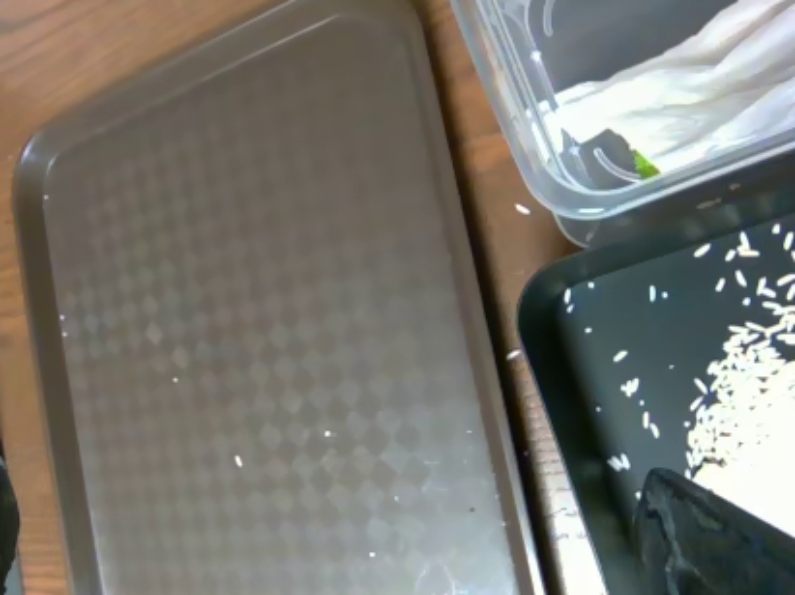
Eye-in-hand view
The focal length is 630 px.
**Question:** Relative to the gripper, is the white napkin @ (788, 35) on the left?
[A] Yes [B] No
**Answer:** B

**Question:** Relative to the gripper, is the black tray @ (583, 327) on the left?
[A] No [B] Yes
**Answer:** A

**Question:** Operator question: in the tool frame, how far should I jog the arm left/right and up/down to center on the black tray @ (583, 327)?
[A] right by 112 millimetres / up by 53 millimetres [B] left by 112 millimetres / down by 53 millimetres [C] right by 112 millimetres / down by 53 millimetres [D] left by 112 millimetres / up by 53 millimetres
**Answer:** C

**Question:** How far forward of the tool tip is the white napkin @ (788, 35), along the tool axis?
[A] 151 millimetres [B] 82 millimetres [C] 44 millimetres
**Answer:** A

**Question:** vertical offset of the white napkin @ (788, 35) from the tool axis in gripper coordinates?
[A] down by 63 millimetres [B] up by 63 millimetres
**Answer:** B

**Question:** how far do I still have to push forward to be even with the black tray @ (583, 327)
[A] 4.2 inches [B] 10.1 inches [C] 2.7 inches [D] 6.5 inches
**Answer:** D

